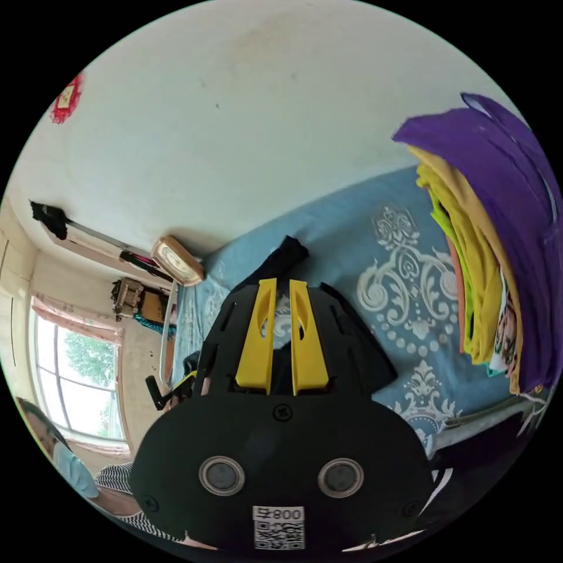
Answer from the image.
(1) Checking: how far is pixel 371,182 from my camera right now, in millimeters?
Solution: roughly 448 millimeters
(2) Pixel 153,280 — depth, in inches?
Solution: roughly 77.3 inches
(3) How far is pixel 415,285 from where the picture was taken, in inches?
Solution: roughly 12.3 inches
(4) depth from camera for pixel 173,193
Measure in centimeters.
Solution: roughly 55.4 centimeters
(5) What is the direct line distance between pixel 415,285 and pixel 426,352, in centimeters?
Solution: roughly 15.3 centimeters
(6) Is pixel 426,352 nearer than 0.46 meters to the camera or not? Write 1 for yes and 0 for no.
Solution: 1
